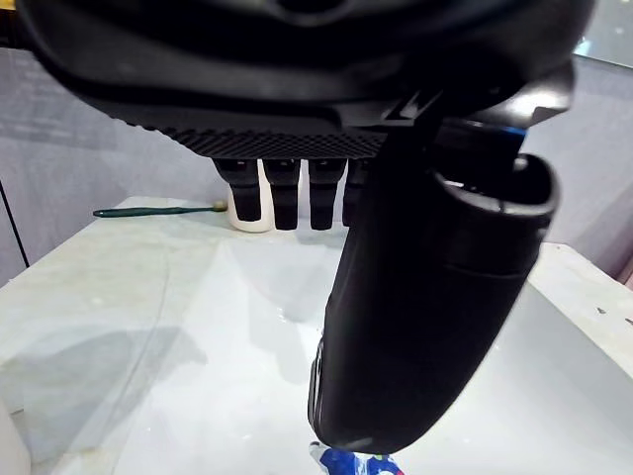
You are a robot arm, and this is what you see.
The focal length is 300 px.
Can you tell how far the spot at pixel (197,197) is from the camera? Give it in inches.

21.1 inches.

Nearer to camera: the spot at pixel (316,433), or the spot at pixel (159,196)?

The spot at pixel (316,433).

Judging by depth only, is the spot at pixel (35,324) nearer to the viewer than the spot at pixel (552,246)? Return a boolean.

True

